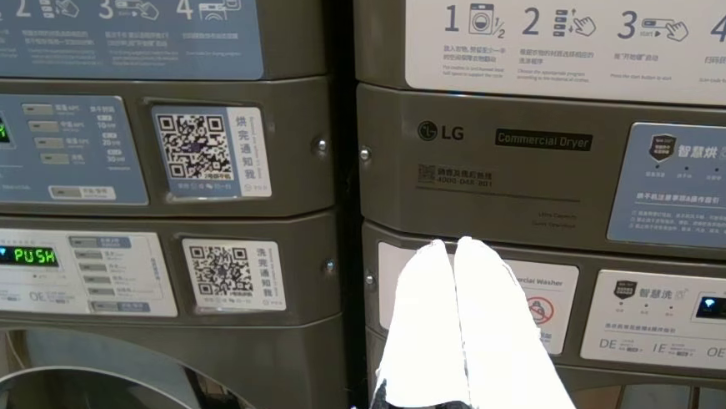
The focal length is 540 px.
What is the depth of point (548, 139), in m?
0.44
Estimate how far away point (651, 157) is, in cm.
43.3
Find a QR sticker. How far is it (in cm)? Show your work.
Position in the image: (195, 147)
Endpoints: (162, 146), (228, 146)
Size in the image = 228 - 162 = 66 px
True size ≈ 6.3 cm
Distance from the camera = focal length * true size / size in the image = 540 * 6.3 / 66 = 51.5 cm
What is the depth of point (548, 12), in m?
0.39
